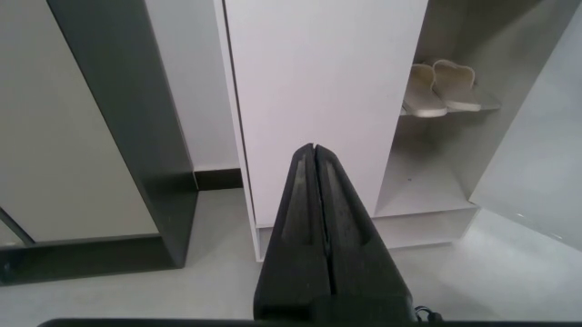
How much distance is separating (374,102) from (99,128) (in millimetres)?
379

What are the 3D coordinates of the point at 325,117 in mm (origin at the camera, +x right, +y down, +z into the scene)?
(51, -72, 422)

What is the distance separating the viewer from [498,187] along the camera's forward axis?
0.55 metres

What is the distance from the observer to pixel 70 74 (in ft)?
1.16

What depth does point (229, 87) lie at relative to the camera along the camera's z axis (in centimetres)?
38.4

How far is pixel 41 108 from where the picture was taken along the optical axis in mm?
377

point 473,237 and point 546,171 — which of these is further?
point 473,237

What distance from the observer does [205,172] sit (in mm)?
790

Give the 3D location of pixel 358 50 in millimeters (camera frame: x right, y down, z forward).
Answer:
(86, -145, 365)

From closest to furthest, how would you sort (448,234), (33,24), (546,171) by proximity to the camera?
1. (33,24)
2. (546,171)
3. (448,234)

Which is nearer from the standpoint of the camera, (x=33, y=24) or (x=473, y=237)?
(x=33, y=24)

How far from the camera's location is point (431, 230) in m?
0.65

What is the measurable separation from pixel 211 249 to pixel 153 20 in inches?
19.27

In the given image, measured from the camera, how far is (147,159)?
1.675 feet

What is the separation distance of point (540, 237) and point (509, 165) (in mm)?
330

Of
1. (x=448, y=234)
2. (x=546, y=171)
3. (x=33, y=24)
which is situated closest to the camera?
(x=33, y=24)

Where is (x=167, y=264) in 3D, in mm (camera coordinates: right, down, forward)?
(-257, 205, 628)

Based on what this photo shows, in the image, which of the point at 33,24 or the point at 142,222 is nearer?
the point at 33,24

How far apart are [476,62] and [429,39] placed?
0.357ft

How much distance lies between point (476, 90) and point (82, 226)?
2.489 feet

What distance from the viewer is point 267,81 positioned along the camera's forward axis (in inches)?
15.00

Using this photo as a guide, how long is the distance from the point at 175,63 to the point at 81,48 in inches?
10.95

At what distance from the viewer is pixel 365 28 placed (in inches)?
13.73
